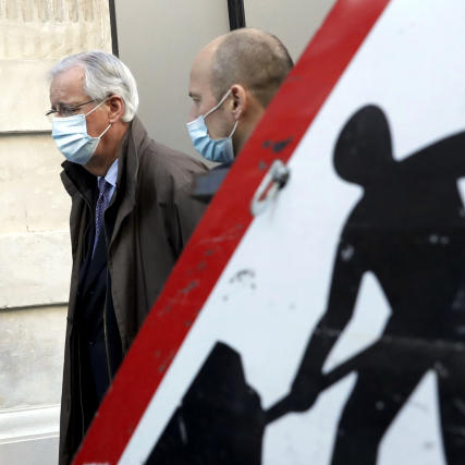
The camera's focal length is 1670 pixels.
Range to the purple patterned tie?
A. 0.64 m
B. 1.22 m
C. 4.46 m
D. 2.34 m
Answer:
C
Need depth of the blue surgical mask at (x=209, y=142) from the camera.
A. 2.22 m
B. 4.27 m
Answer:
B
